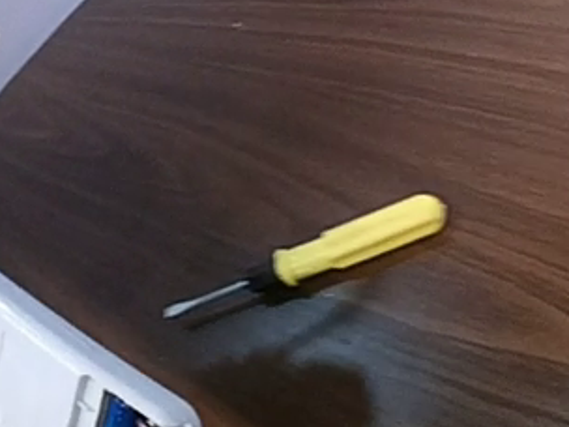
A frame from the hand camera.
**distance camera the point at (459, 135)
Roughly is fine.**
321mm from the camera.

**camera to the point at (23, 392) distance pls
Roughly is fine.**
I'd say 171mm.

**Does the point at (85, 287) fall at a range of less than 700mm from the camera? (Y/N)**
Y

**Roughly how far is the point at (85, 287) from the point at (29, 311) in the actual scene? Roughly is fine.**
They're about 212mm apart.

